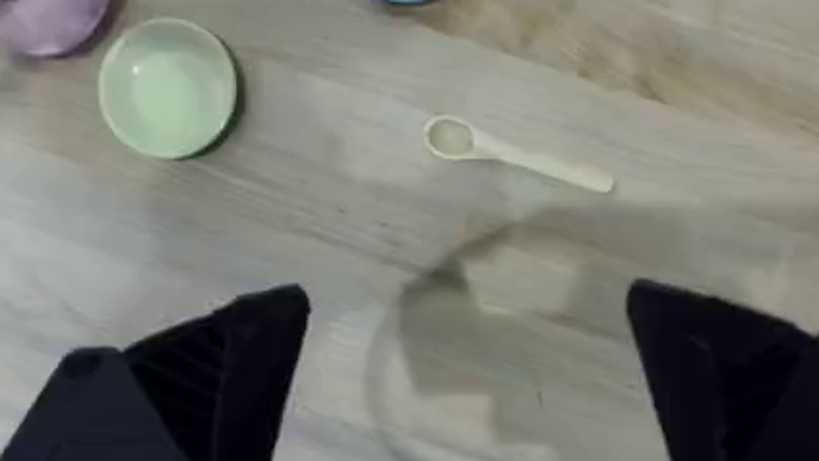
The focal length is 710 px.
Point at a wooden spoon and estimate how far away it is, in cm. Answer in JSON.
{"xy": [515, 152], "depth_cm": 40.4}
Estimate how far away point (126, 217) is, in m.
0.415
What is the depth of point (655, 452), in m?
0.404
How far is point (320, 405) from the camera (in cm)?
41.2
